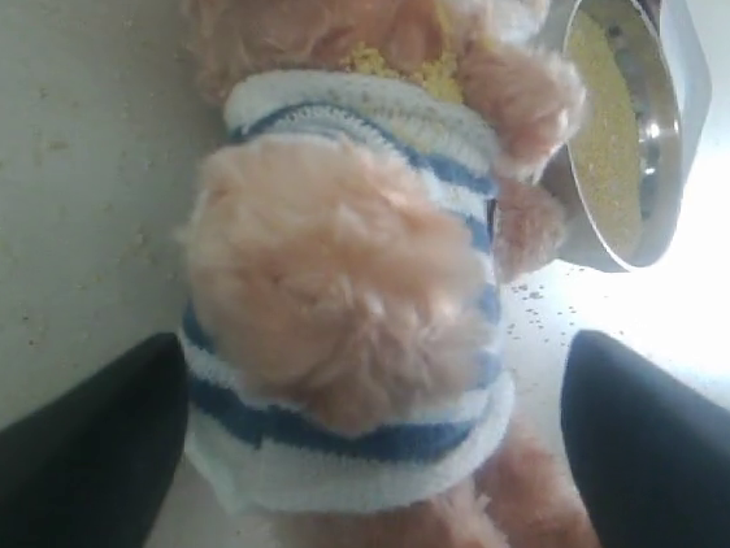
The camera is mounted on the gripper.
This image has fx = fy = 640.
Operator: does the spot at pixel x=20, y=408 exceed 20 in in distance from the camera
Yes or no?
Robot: No.
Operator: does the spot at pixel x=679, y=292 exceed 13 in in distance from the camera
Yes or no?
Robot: Yes.
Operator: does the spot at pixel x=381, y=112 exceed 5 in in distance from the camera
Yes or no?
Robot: Yes.
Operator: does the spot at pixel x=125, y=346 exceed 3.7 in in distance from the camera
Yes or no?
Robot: Yes.
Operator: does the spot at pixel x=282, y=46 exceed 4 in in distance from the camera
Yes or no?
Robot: Yes.
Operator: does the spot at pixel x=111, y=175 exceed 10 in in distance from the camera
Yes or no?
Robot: No.
